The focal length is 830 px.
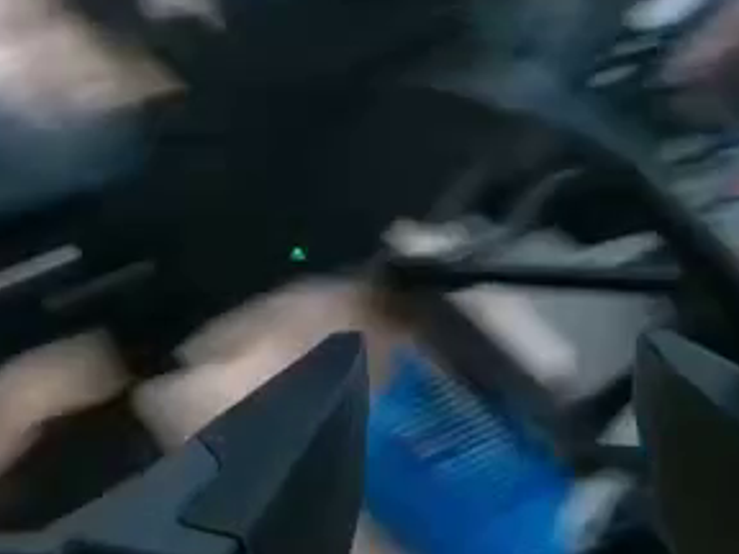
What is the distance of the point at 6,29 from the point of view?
0.59 m

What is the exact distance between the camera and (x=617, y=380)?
0.73 m

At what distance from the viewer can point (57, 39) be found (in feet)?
2.05

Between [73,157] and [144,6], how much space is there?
568mm

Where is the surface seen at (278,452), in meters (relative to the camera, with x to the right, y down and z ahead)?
(-0.008, 0.015, 0.073)

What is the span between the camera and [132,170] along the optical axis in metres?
0.21

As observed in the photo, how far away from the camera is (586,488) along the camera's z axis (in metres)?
0.69

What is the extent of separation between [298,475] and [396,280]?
65.8 centimetres

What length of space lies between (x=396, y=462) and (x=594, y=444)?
0.971ft

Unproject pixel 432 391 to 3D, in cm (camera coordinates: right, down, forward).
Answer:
(4.4, 7.6, 56.5)

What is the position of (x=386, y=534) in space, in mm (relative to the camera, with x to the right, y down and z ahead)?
(12, 158, 522)

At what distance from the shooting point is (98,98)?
613mm

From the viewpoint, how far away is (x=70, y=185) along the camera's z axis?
20.2cm

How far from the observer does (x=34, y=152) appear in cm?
20.4

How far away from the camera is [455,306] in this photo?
0.75 m
